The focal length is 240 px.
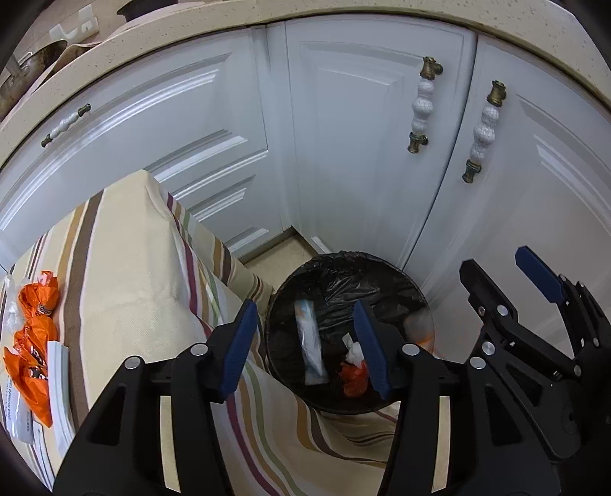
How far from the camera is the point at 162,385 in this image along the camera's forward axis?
6.1 cm

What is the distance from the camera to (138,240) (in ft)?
0.530

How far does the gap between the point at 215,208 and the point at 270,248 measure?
0.306 meters

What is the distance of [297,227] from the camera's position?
0.770 meters

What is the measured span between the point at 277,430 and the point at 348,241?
1.398ft

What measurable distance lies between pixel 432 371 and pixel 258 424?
0.152 meters

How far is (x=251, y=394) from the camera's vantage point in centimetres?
15.6

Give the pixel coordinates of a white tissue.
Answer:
(355,353)

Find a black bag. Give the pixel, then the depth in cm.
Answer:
(336, 274), 43.5 cm

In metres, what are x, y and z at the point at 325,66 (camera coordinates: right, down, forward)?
(0.030, -0.284, 0.291)

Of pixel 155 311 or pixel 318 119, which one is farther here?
pixel 318 119

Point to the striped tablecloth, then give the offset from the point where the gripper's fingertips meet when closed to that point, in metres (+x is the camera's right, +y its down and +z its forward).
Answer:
(126, 267), offset (-0.140, -0.019, 0.013)

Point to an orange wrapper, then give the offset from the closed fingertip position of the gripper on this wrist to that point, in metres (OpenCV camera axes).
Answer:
(355, 377), offset (0.085, 0.194, 0.228)

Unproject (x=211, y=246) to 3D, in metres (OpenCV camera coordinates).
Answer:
(-0.157, -0.001, 0.367)

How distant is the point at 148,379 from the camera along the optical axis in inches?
2.37

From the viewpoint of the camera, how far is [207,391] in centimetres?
6.1

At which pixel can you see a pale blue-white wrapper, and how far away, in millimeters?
(311,343), 363 millimeters

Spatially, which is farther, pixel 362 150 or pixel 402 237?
pixel 402 237

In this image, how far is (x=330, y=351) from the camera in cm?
39.5

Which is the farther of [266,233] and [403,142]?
[266,233]

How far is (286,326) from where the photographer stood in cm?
37.4

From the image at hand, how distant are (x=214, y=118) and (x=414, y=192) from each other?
40.0cm
